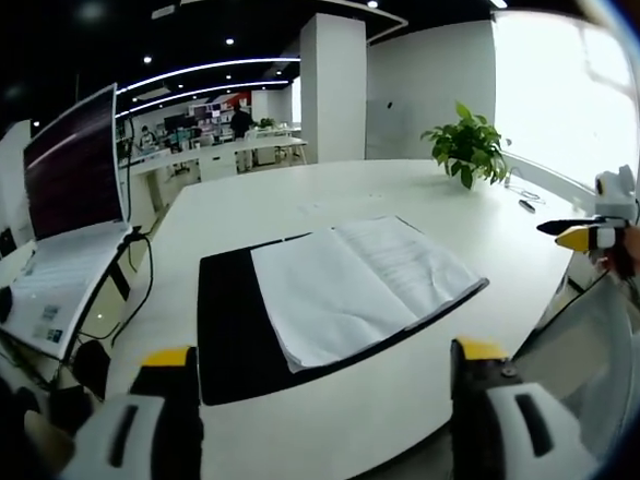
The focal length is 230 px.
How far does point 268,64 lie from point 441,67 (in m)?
4.90

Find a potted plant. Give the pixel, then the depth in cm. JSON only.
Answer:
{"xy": [469, 144], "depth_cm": 74.2}

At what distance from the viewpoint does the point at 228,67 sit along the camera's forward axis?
4382 mm

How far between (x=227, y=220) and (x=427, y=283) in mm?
525

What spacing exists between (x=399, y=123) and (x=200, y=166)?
277.5cm

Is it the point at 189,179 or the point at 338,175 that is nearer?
the point at 338,175

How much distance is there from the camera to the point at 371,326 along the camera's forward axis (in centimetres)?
28.5

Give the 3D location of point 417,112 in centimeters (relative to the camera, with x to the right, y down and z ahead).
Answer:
(135.1, -177.6, 263.7)

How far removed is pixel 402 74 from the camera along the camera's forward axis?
8.717 feet

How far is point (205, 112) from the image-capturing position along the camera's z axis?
407.2cm

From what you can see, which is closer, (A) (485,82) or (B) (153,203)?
(A) (485,82)

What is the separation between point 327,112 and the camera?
2651 mm

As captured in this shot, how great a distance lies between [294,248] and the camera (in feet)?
1.53

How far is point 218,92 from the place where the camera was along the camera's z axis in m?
5.35

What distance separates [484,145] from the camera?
703mm

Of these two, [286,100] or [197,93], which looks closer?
[197,93]

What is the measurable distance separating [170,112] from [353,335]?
302.69 inches

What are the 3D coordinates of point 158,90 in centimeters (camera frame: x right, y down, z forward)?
(-429.5, -399.3, 396.9)
